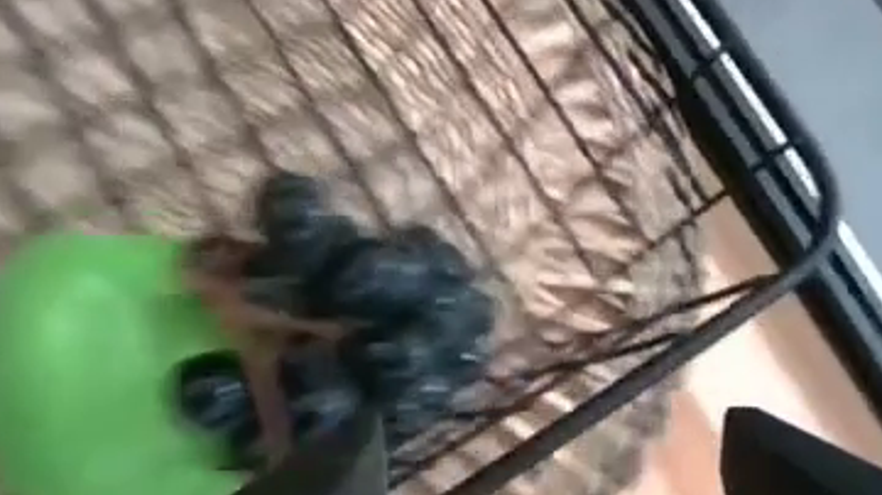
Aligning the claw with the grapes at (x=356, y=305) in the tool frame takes 0.05 m left and 0.02 m down.
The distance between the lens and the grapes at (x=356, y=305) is 0.21 m.
